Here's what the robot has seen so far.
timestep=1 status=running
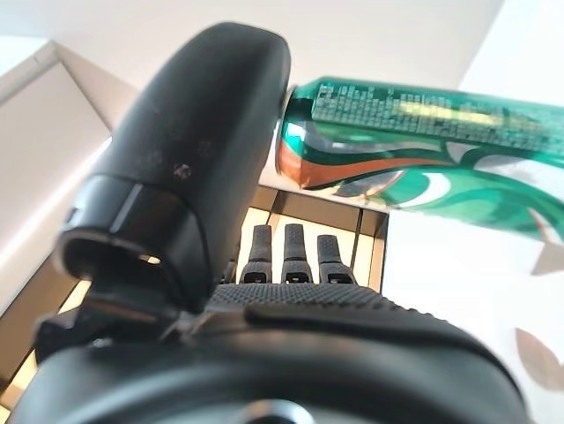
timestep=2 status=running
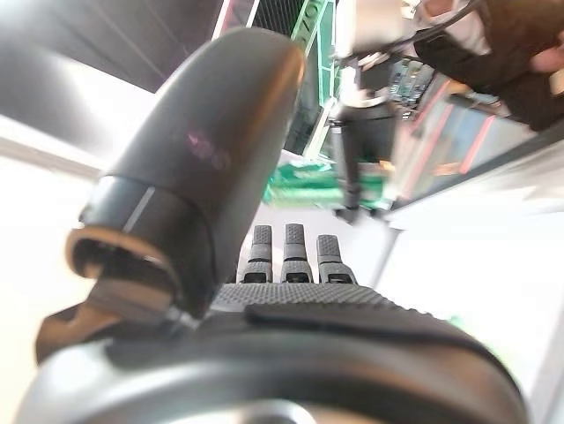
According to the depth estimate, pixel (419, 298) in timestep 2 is 74.8 centimetres from the camera.
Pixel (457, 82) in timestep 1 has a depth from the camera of 34.5 centimetres.
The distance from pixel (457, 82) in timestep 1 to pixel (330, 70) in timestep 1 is 16.5 centimetres.
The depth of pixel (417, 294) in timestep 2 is 75.1 centimetres.
